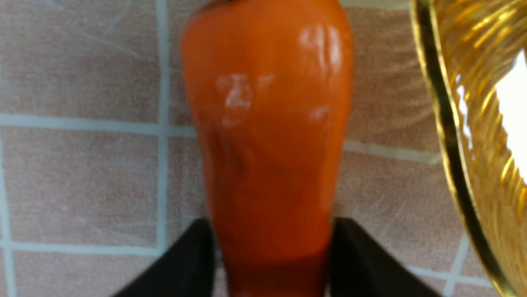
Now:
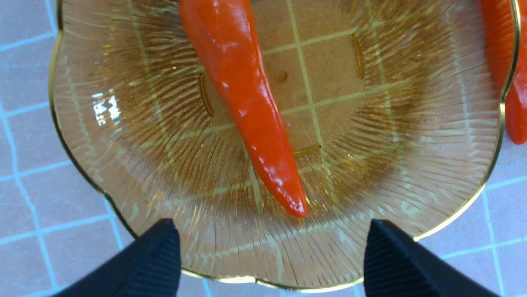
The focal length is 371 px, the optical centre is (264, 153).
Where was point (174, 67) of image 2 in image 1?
out of view
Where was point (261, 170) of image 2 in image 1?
out of view
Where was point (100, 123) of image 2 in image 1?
out of view
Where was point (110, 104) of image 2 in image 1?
out of view
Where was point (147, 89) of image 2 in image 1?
out of view
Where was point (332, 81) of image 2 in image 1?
out of view
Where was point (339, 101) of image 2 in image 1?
out of view
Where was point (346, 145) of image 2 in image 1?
out of view
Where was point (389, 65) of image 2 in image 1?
out of view
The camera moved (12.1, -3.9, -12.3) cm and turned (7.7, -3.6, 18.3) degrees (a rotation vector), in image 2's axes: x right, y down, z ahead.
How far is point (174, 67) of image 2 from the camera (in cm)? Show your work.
In image 1: out of view, so can't triangulate
Depth ≈ 22.9 cm
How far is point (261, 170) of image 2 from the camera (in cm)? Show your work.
In image 1: out of view, so can't triangulate
Depth ≈ 21.8 cm
